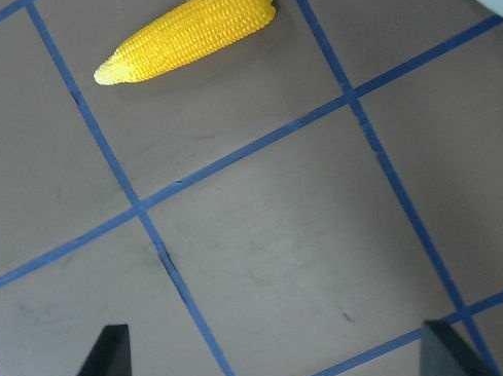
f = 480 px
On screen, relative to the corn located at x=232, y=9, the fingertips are lower.
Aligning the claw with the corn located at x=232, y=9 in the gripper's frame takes 1.4 cm left and 16.5 cm up.
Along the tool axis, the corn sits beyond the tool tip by 27.9 cm.
